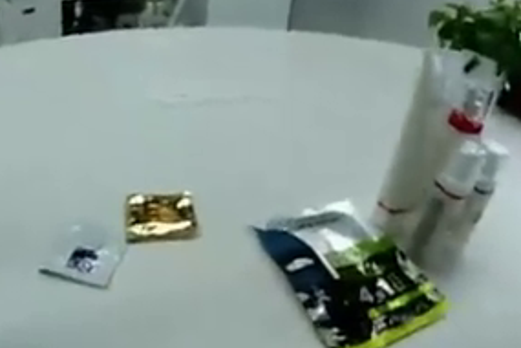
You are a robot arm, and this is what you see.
Prompt: Any idea how far the potted green plant at x=496, y=32 is from the square gold foil packet at x=154, y=215, in centimeters? Number only.
Response: 96.7

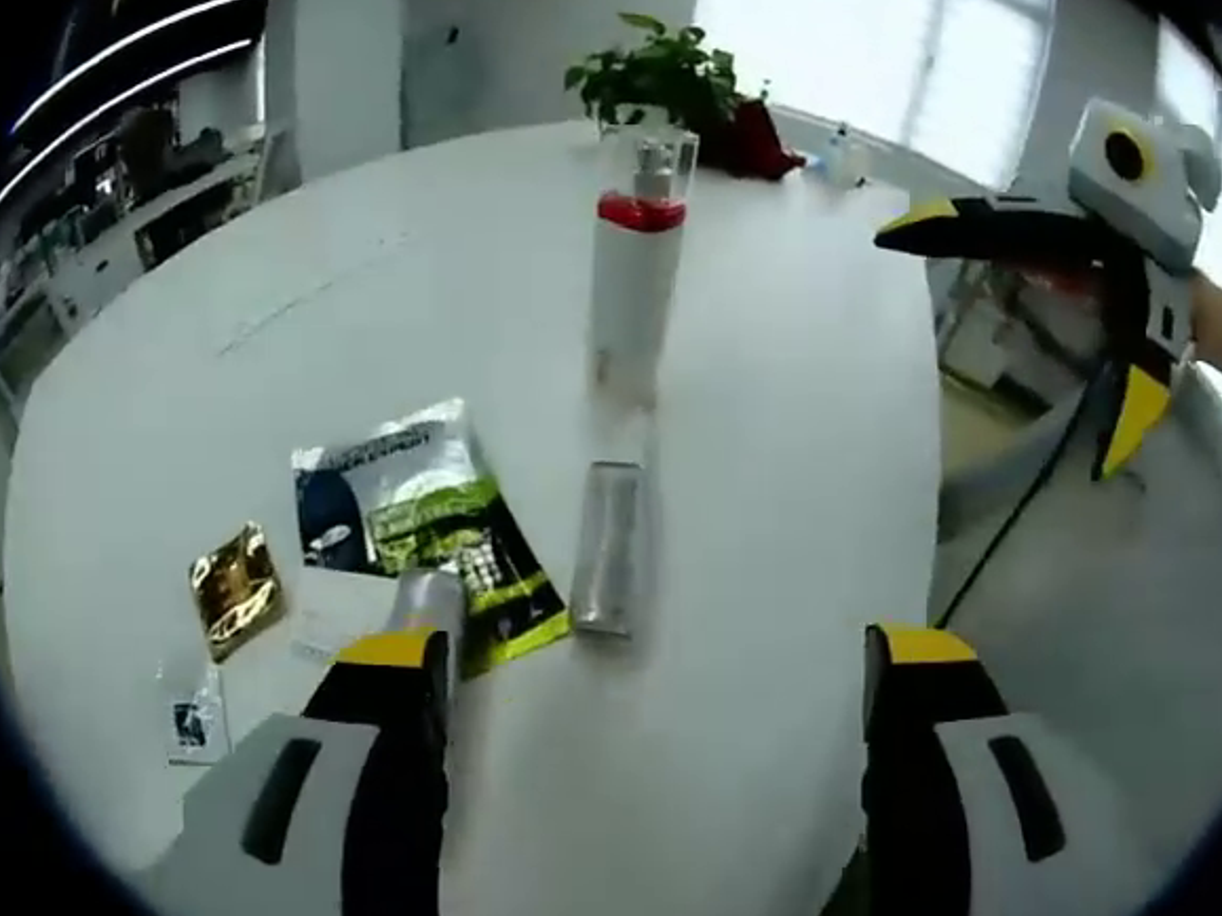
Prompt: Any idea how far the potted plant at x=670, y=79 is from the small silvery tube at x=604, y=592, in centimeters? Number only.
Response: 90.3

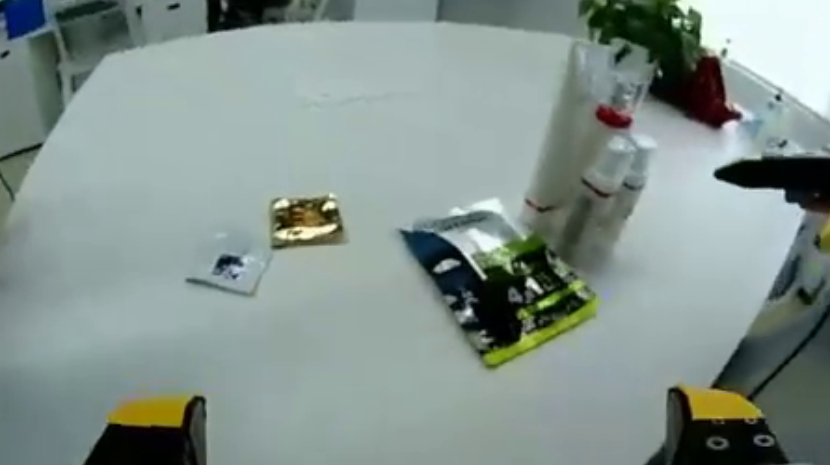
Prompt: Any idea how far the potted green plant at x=648, y=19 is from the square gold foil packet at x=300, y=220, in centimeters? Number only.
Response: 97.1

